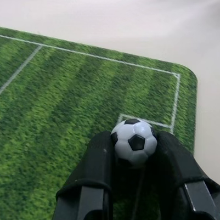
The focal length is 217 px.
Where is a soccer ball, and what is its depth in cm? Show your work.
Position in the image: (132, 140)
Edges: (128, 119), (141, 165)
Size in pixels = sqrt((141 - 128)^2 + (165 - 119)^2) = 48 px
True size ≈ 2.0 cm
Depth = focal length * true size / size in pixels = 217 * 2.0 / 48 = 9.0 cm
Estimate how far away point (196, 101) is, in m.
0.138
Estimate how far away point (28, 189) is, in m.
0.096
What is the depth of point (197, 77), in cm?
15.4
